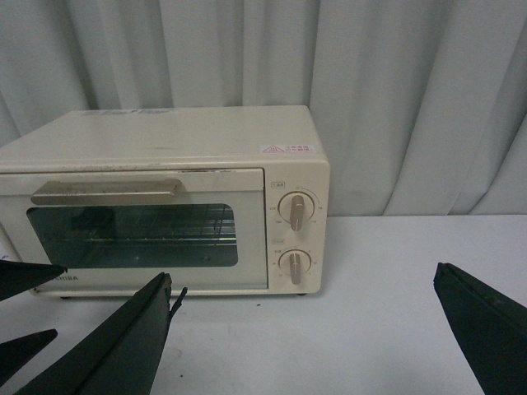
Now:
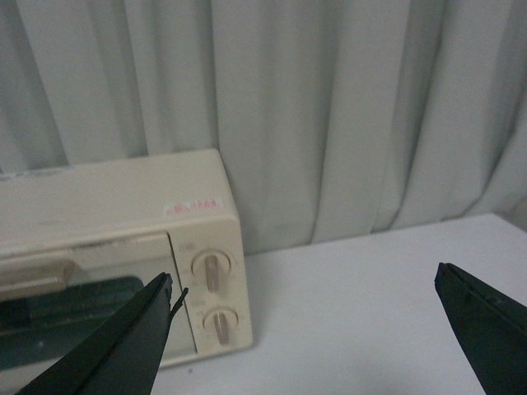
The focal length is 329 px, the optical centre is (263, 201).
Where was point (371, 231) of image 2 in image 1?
[449, 213]
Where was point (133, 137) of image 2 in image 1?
[232, 88]
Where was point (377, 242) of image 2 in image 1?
[455, 224]
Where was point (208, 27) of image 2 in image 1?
out of view
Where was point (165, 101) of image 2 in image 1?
[265, 55]
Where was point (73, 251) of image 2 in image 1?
[182, 172]
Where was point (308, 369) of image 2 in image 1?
[369, 324]
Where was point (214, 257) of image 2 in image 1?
[301, 197]
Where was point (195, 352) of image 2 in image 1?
[266, 287]
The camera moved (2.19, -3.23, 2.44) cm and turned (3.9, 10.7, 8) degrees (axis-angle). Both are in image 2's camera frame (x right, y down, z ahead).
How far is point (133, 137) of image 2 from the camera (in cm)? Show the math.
Match in image 1: (232, 88)
Lens distortion: small
With the camera's turn undone = (232, 88) rotated by (-3.9, -10.7, -8) degrees = (155, 118)
Shift in x = 155 − 133 = 22 px
Pixels from centre = 155 − 263 = -108 px
Depth = (focal length × move right − pixels from centre × move ahead) / shift = (329 × 2.19 − (-108) × 2.44) / 22 = (720.51 − (-263.52)) / 22 = 984.03 / 22 = 44.7 cm
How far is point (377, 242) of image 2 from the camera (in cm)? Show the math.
Match in image 1: (455, 224)
Lens distortion: small
With the camera's turn undone = (455, 224) rotated by (-3.9, -10.7, -8) degrees = (383, 223)
Shift in y = 223 − 242 = -19 px
Pixels from centre = 223 − 201 = 22 px
Depth = (focal length × move down − pixels from centre × move ahead) / shift = (329 × (-3.23) − 22 × 2.44) / (-19) = (-1062.67 − 53.68) / (-19) = -1116.35 / (-19) = 58.8 cm
